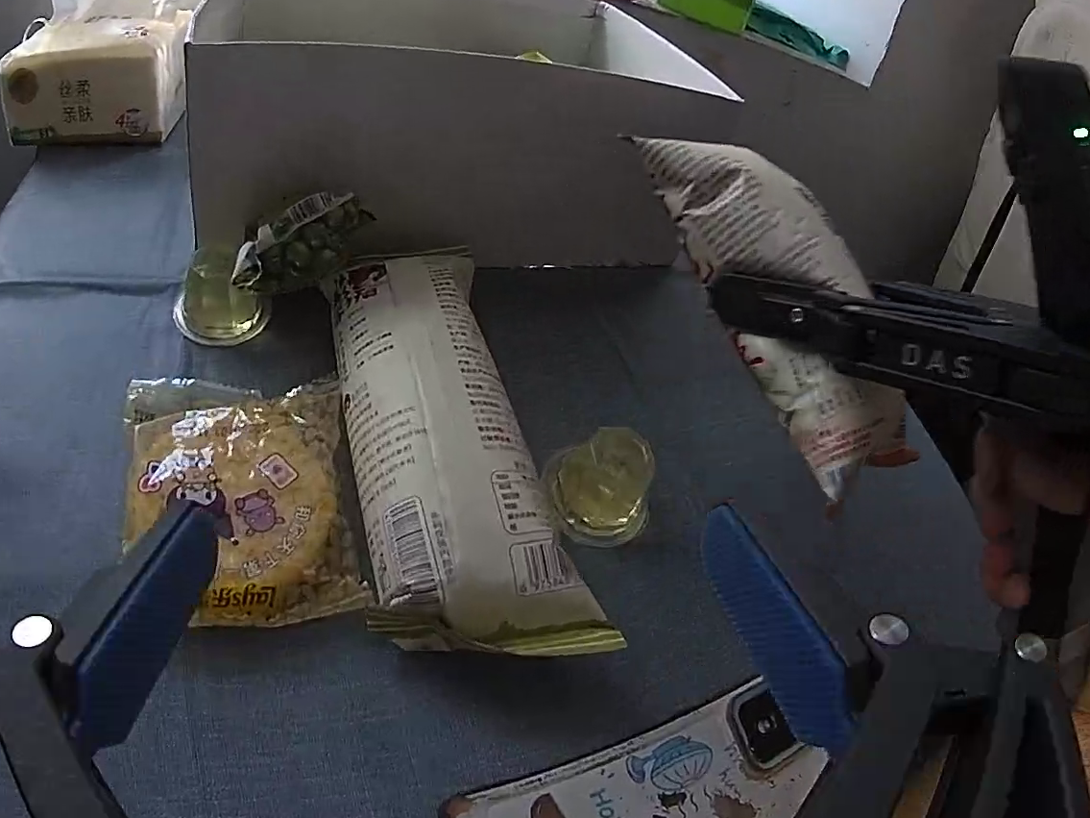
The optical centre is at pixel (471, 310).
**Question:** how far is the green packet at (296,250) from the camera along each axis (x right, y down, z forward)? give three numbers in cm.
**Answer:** -6.7, -3.3, 23.0

